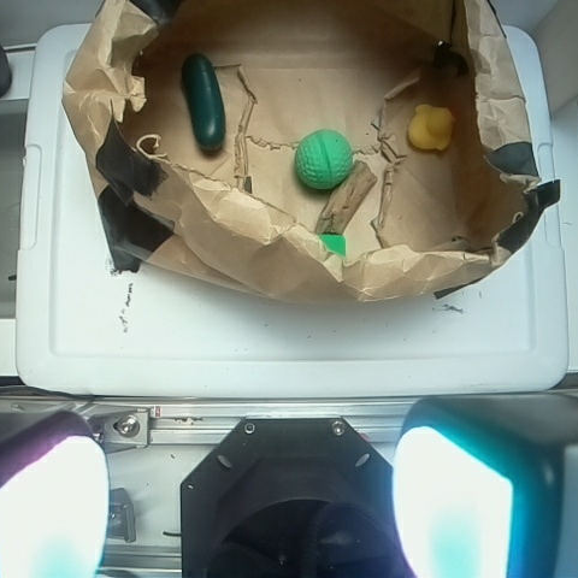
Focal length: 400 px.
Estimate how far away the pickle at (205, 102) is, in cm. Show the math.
True size: about 2.5 cm
Edges: (188, 107), (222, 99)
Size in the image = sqrt((222 - 188)^2 + (107 - 99)^2) = 35 px
Depth = focal length * true size / size in the image = 400 * 2.5 / 35 = 28.6 cm
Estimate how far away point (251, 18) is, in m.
0.28
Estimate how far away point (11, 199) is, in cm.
31.6
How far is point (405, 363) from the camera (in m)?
0.28
